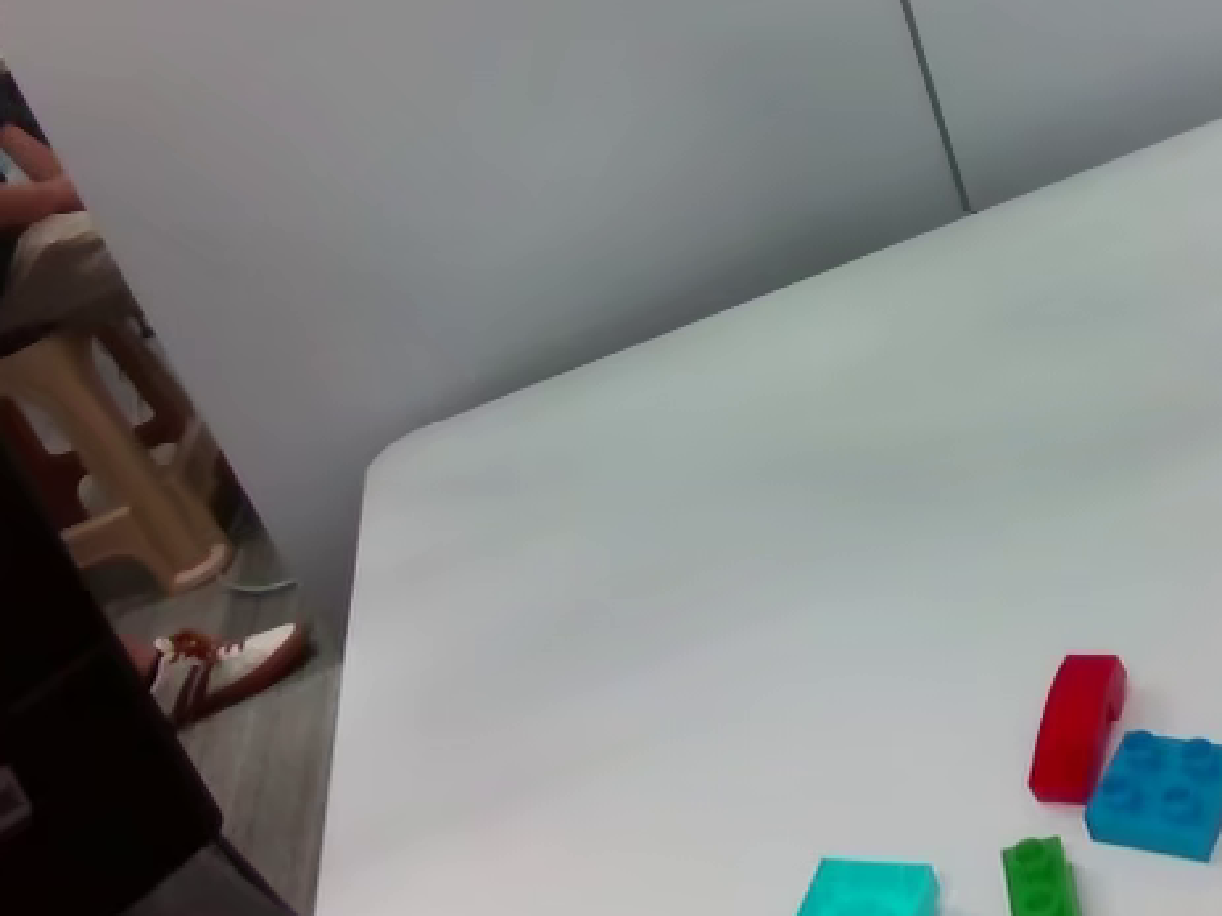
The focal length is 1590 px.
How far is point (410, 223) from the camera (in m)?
0.761
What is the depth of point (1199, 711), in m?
0.440
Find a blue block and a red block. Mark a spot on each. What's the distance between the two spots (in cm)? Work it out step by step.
Blue block: pixel (1167, 787), depth ≈ 41.0 cm
Red block: pixel (1086, 695), depth ≈ 43.6 cm
Gap across the image ≈ 2.4 cm
Depth gap = 43.6 − 41.0 = 2.6 cm
Distance = √(gap across the image² + depth gap²) = √(2.4² + 2.6²) = 3.5 cm
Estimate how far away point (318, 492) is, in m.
0.792
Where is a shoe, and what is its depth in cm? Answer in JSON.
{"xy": [207, 674], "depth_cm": 184.1}
